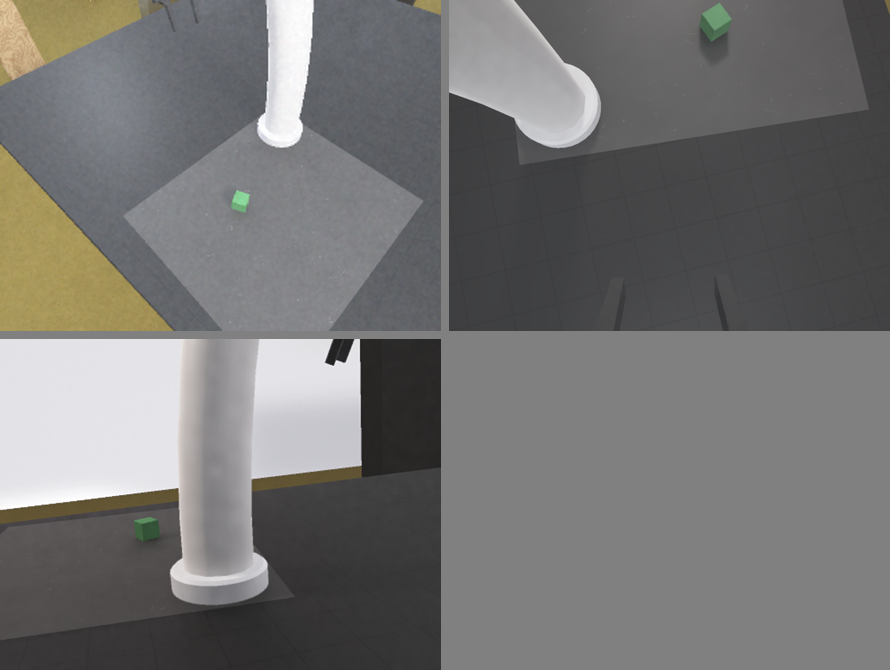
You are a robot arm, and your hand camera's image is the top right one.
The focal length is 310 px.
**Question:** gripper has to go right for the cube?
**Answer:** Yes

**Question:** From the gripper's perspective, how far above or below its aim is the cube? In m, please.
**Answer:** up by 0.143

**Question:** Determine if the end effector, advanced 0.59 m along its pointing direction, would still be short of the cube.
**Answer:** No

